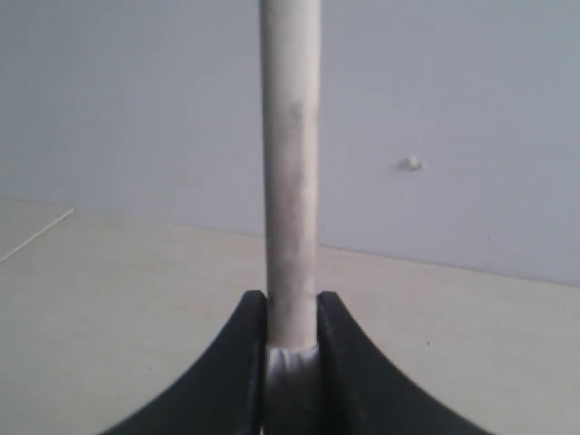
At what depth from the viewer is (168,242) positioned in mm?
608

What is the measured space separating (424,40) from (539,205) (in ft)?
0.664

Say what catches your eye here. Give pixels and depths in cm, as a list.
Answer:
- paint brush (291,182): 8.1 cm

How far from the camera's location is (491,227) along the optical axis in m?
0.482

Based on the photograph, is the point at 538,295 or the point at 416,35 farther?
the point at 538,295

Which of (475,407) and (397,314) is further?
(397,314)

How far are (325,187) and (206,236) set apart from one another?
0.621 ft

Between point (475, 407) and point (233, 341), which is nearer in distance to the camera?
point (233, 341)

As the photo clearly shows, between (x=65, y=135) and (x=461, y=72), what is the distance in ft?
1.713

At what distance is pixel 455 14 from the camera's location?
1.242ft

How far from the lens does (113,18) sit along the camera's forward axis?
50.2cm

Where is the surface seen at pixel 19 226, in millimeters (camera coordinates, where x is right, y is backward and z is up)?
(-406, -681, -39)

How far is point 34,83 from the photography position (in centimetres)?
59.9

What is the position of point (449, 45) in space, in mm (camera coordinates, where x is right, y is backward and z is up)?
(140, -394, 135)

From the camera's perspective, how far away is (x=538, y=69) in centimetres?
38.0

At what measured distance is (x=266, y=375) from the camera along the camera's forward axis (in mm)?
90

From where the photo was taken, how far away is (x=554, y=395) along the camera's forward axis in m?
0.370

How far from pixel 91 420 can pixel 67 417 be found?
0.079 ft
